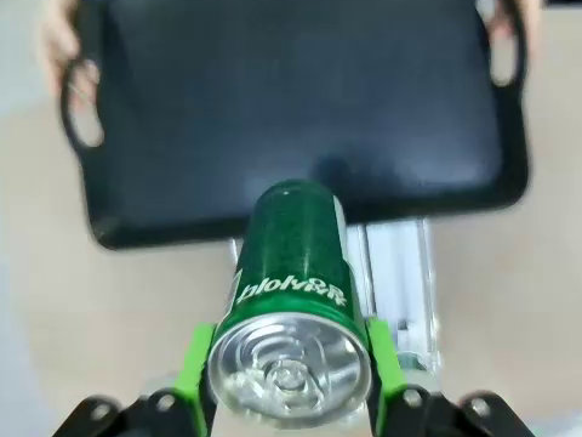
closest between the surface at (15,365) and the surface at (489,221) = surface at (489,221)
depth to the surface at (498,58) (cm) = 50.3
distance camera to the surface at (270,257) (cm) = 14.9
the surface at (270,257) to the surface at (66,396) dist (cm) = 78.2
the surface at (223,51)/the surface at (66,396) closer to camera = surface at (223,51)
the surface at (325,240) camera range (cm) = 16.2
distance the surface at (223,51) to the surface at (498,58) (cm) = 36.2
